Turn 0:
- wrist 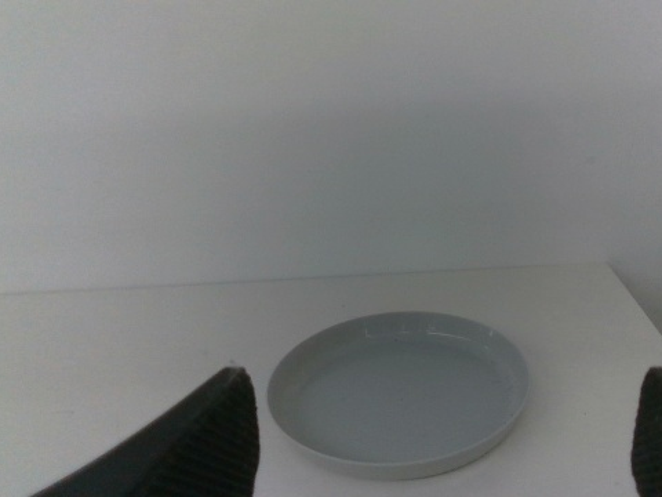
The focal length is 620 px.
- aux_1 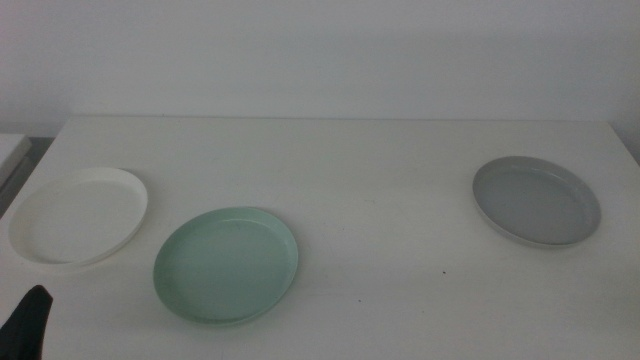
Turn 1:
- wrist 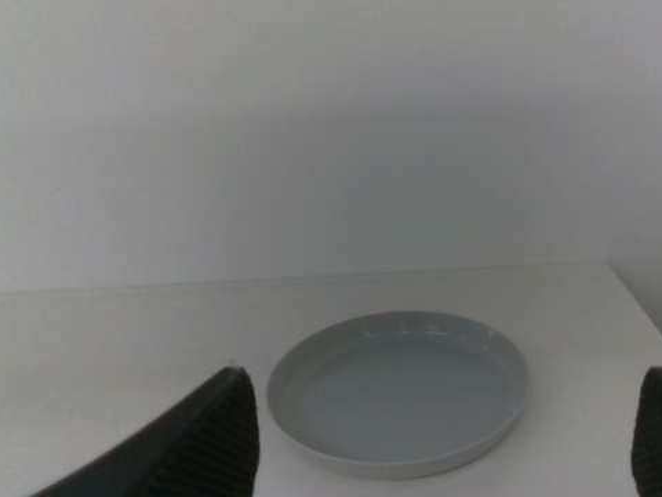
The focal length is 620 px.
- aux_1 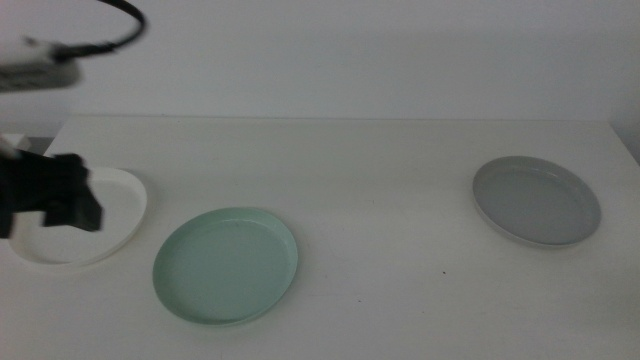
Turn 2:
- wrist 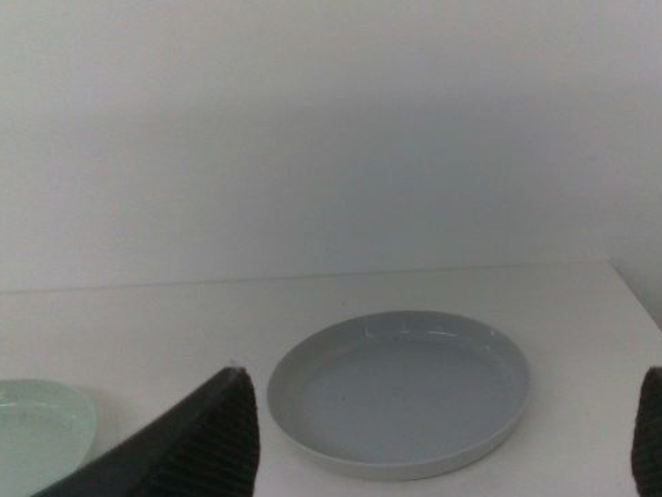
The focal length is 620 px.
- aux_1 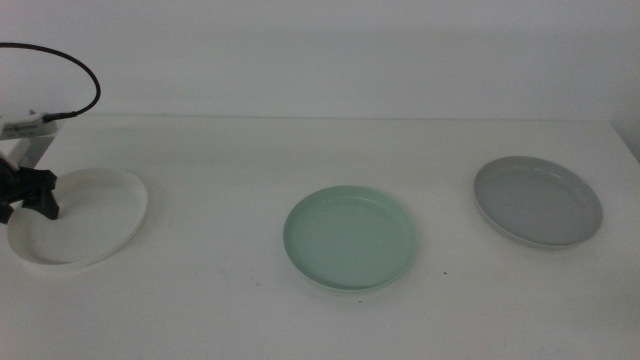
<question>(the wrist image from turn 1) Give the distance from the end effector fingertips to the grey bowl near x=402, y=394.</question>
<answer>~345 millimetres</answer>
